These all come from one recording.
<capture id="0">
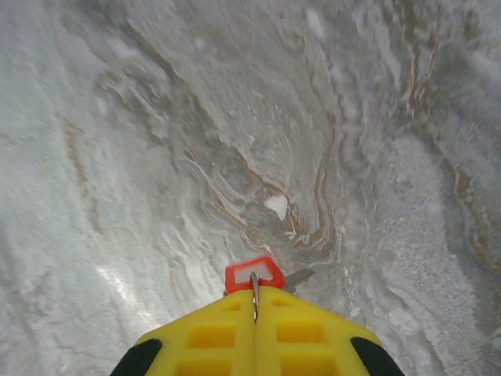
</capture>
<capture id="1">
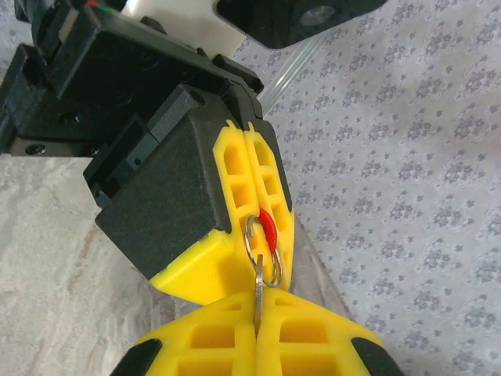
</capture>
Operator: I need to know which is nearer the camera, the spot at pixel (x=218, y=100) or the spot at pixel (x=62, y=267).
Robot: The spot at pixel (x=218, y=100)
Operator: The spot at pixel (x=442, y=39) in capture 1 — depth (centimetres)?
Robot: 61.4 centimeters
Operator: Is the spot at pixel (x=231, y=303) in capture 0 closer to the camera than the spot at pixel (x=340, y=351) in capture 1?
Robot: No
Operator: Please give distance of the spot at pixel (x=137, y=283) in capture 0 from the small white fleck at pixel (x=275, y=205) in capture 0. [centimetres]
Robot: 13.9 centimeters
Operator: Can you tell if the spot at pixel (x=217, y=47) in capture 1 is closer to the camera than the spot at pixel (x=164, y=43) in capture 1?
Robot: No
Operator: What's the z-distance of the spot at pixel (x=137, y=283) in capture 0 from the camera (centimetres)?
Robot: 26.7 centimeters
